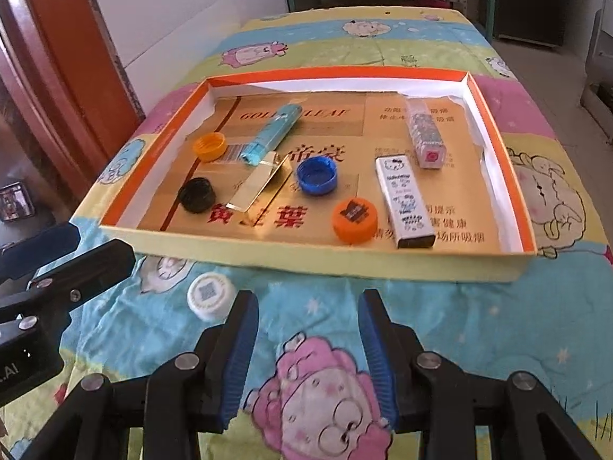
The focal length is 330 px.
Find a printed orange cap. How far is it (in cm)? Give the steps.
Location: (353, 218)
Edge pixels: (332, 227), (377, 214)
Size in pixels = √((377 - 332)² + (227 - 214)²) = 47 px
Actual size ≈ 3.0 cm
Distance from the camera = focal length · actual size / size in pixels = 330 · 3.0 / 47 = 21.1 cm
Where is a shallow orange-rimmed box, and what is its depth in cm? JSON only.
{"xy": [327, 259], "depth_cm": 18.4}
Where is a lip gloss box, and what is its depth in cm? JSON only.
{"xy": [406, 209], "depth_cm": 20.8}
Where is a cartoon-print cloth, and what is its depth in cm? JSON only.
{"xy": [309, 456], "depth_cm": 13.1}
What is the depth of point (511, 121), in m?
0.281
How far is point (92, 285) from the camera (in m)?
0.111
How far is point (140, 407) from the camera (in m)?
0.061
